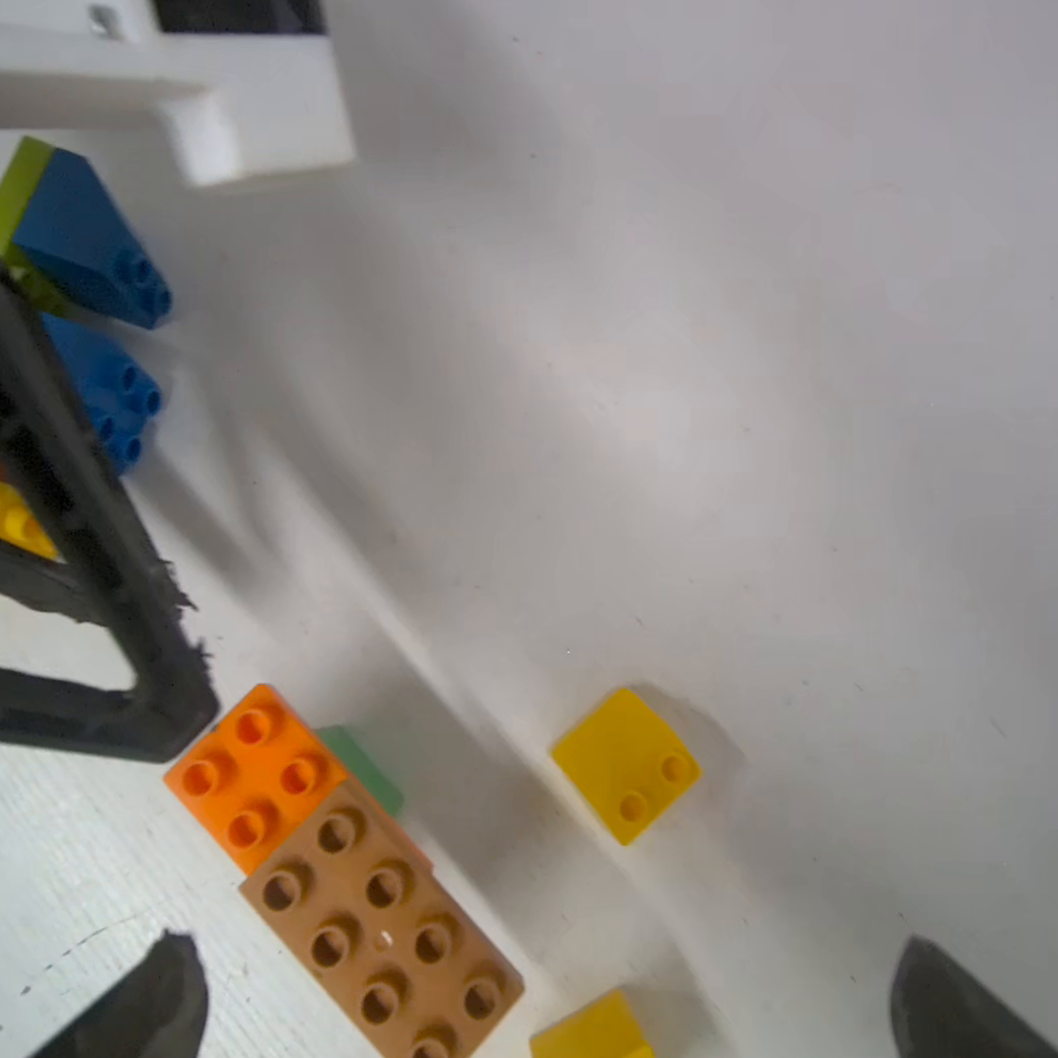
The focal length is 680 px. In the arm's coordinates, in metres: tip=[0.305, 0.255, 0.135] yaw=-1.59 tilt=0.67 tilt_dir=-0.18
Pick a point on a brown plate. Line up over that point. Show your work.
Brown plate: at (381, 936)
Spot straight below the gripper: (486, 839)
Offset right in the picture ~ -0.027 m
Offset up in the picture ~ -0.012 m
Picture right, in the arm's axes = (cos(yaw), sin(yaw)) = (cos(-1.59), sin(-1.59)) = (-0.019, -1.000)
Picture up, in the arm's axes = (-sin(yaw), cos(yaw)) = (1.000, -0.019)
Move = offset right * picture right + offset up * picture up = -0.027 * (-0.019, -1.000) + (-0.012) * (1.000, -0.019) = (-0.011, 0.027) m
New position = tip + move = (0.305, 0.255) + (-0.011, 0.027) = (0.294, 0.282) m
Length of the move = sqrt((-0.011)**2 + 0.027**2) = 0.029 m
Lined up to begin with (within 0.02 m)? 0.029 >= 0.02, so no
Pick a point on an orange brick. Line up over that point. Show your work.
Orange brick: at (256, 771)
Spot straight below the gripper: (486, 839)
Offset right in the picture ~ -0.060 m
Offset up in the picture ~ 0.022 m
Picture right, in the arm's axes = (cos(yaw), sin(yaw)) = (cos(-1.59), sin(-1.59)) = (-0.019, -1.000)
Picture up, in the arm's axes = (-sin(yaw), cos(yaw)) = (1.000, -0.019)
Move = offset right * picture right + offset up * picture up = -0.060 * (-0.019, -1.000) + 0.022 * (1.000, -0.019) = (0.023, 0.060) m
New position = tip + move = (0.305, 0.255) + (0.023, 0.060) = (0.328, 0.315) m
Length of the move = sqrt(0.023**2 + 0.060**2) = 0.064 m
Lined up to begin with (within 0.02 m)? 0.064 >= 0.02, so no
